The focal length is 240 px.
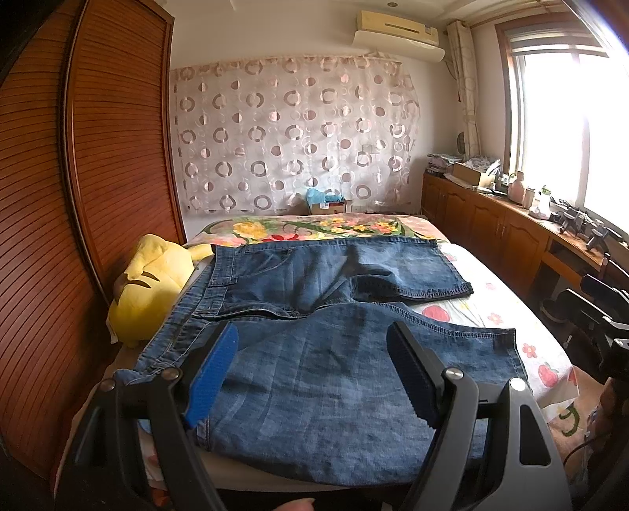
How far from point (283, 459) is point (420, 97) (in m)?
2.585

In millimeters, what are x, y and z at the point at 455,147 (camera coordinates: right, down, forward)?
(1497, -1195, 2000)

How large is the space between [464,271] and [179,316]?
579 mm

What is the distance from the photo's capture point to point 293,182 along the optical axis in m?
2.090

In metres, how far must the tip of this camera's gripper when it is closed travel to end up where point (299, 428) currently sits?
0.141

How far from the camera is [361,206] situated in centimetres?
222.2

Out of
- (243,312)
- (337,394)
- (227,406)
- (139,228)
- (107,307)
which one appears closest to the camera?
(227,406)

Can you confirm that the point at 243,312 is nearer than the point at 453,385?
No

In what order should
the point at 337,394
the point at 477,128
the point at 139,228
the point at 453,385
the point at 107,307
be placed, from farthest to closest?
the point at 477,128, the point at 139,228, the point at 107,307, the point at 337,394, the point at 453,385

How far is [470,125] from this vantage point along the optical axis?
1.574 meters

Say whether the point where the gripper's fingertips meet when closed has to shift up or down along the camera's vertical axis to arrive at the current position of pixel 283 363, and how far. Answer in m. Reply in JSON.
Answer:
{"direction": "down", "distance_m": 0.082}

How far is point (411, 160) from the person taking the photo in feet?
6.716

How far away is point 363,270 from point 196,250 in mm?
644

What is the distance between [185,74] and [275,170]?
131.5cm

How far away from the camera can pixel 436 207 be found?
79.61 inches

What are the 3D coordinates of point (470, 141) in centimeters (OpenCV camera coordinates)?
(142.4, -108.5, 164.1)

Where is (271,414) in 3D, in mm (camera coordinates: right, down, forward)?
(-43, 157, 210)

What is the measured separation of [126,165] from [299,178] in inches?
61.44

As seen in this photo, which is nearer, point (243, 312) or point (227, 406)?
point (227, 406)

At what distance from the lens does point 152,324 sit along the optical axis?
49.9cm

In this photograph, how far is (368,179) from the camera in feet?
6.918

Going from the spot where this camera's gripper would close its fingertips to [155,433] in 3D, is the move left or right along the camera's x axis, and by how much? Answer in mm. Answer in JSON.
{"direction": "left", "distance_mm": 42}

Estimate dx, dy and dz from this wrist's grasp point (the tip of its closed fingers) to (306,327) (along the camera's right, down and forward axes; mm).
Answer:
(-8, 45, 154)

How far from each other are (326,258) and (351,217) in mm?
1108

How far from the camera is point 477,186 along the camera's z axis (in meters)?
1.473

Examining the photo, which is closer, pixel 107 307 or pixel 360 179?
pixel 107 307

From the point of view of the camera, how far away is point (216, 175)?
1967 millimetres
